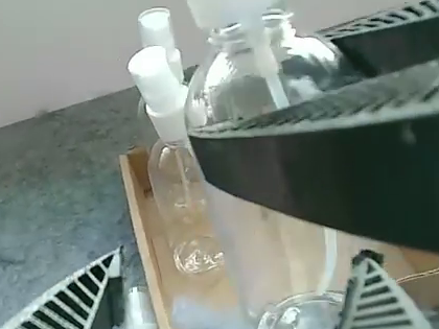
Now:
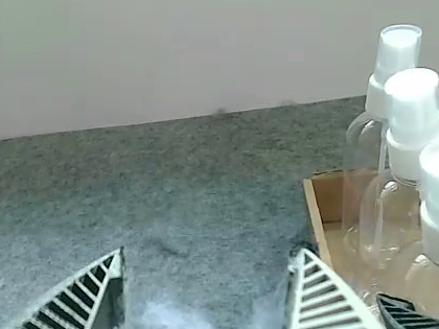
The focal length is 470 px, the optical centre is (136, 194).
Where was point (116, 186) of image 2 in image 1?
out of view
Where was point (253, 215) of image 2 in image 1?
[82, 207]
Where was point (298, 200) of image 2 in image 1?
[120, 181]
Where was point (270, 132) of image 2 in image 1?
[90, 123]
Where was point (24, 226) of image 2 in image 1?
out of view
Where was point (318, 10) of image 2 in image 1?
[105, 3]
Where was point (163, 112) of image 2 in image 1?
out of view
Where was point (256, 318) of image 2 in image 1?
hidden
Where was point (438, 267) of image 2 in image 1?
moved
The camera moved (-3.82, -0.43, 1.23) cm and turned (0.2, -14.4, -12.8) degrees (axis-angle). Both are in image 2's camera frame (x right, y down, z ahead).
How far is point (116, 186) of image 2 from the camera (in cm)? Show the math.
Same point in image 1: out of view, so can't triangulate
Depth by eye: about 41.6 cm
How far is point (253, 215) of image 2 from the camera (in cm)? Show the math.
Same point in image 1: (82, 207)
Lens distortion: small
Without the rotation = (82, 207) rotated by (-0.2, 14.4, 12.8) degrees = (198, 210)
Parallax in x = 198 - 253 = -55 px
Pixels from centre = 198 - 136 = 62 px
Depth = (focal length * move right - pixels from centre * move ahead) / parallax = (470 * (-3.82) - 62 * 1.23) / (-55) = (-1795.4 - 76.26) / (-55) = -1871.66 / (-55) = 34.0 cm
